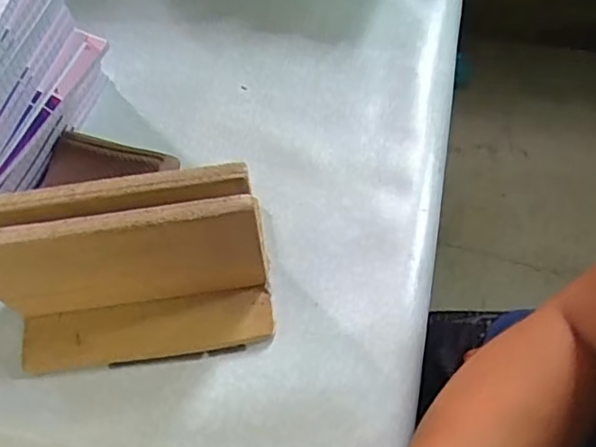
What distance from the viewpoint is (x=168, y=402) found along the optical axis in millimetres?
348

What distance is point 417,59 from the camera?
18.25 inches

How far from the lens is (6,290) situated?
32.5 cm

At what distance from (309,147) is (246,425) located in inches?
7.96

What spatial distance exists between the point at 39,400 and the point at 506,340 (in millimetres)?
283

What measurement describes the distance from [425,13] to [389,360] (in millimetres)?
292

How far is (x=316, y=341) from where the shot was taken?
36.6 cm

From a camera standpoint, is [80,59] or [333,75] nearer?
[80,59]

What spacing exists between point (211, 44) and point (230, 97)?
0.189 feet

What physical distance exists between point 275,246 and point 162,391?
11.9cm

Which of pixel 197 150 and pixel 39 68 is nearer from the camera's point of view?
pixel 39 68

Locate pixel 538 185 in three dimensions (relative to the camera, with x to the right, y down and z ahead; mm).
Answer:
(579, -92, 1429)

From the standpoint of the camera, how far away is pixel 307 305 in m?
0.378

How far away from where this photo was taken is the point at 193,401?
34.7cm

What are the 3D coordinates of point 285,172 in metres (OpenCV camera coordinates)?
(-0.009, -0.037, 0.422)

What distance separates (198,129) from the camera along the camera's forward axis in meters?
0.438

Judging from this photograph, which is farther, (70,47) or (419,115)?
(419,115)

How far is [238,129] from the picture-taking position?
0.437 m

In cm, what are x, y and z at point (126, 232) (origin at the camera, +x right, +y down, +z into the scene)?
(-8.5, 0.4, 28.3)

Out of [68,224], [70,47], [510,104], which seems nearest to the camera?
[68,224]

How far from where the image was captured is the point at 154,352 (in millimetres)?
358

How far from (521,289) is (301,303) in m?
0.997

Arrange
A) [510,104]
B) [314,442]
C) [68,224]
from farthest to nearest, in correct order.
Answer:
[510,104]
[314,442]
[68,224]
